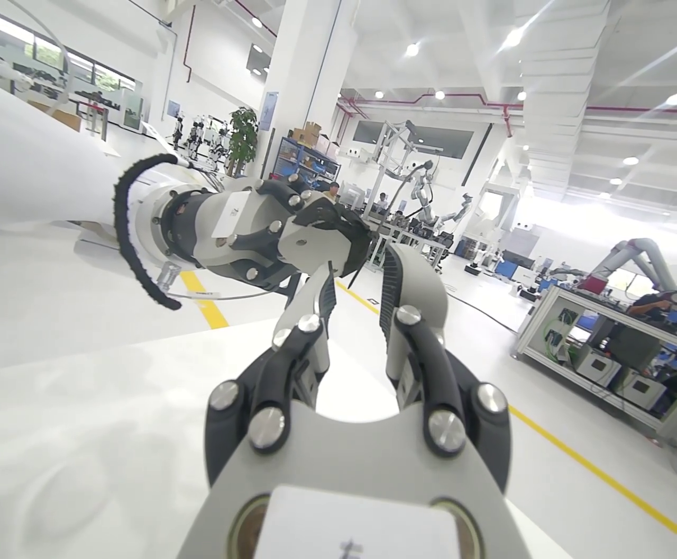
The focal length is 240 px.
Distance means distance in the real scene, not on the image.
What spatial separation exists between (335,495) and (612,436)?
3013 mm

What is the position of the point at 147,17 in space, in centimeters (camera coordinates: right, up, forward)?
(-465.5, 537.1, 514.6)

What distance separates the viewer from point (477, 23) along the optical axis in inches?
159.92

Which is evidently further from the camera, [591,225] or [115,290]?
[591,225]

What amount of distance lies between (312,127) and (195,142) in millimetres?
3581

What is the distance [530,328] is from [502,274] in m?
4.528

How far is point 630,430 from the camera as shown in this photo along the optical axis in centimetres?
206.2

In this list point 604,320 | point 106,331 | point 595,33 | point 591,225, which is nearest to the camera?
point 106,331

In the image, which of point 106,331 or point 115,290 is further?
point 115,290

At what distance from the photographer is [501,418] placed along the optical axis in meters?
0.061

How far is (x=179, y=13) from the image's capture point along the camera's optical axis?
529.3 cm

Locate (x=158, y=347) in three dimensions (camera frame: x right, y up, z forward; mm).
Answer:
(-311, -134, 366)

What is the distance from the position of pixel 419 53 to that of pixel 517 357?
6247mm

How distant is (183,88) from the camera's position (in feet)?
19.383

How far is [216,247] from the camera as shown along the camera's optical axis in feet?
0.511

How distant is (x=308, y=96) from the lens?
184.11 inches

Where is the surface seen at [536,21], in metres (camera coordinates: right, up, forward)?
(2.522, 3.405, 3.339)

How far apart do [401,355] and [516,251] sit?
765.1cm

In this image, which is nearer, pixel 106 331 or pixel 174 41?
pixel 106 331

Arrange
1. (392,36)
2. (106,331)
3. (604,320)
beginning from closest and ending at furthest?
(106,331) → (604,320) → (392,36)

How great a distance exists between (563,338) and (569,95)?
165.78 inches

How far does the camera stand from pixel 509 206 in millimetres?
6327

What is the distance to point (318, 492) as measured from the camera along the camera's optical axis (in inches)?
1.81
